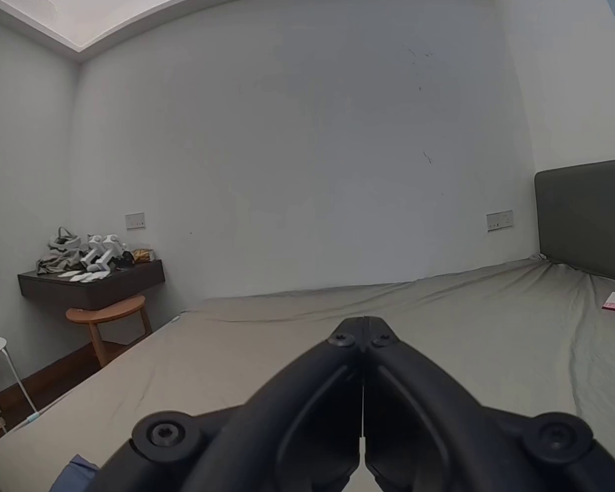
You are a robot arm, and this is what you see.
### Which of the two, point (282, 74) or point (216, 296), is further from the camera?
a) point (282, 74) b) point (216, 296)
b

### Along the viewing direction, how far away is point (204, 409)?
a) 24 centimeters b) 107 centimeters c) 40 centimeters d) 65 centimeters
d

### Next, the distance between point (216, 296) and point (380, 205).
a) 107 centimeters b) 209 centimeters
a

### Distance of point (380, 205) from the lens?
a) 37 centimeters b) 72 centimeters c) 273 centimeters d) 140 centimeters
d

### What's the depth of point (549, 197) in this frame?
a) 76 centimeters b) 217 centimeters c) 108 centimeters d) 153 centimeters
c

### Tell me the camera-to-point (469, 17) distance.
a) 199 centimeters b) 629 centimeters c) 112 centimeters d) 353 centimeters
c

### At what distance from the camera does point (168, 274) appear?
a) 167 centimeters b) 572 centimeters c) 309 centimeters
a

